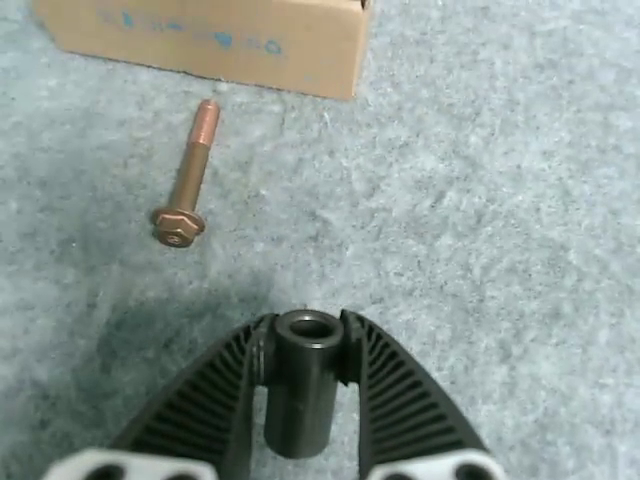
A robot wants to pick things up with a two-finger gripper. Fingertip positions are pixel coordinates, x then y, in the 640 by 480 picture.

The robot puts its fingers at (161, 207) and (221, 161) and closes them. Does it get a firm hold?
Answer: No

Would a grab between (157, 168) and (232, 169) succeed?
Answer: Yes

